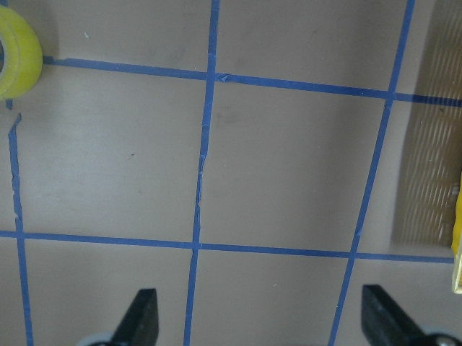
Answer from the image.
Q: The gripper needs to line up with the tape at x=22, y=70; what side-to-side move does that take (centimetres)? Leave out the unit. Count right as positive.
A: -24.6
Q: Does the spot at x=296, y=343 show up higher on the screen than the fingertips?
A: no
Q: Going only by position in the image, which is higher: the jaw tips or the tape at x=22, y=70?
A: the tape at x=22, y=70
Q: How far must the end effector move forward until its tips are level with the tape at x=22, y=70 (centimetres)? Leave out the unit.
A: 22.6
